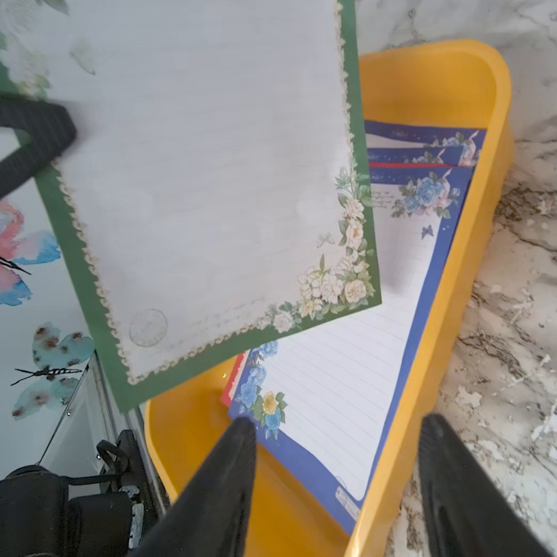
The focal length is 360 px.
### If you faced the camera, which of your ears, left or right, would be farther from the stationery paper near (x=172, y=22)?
left

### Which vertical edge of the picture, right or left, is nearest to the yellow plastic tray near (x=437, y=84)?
right

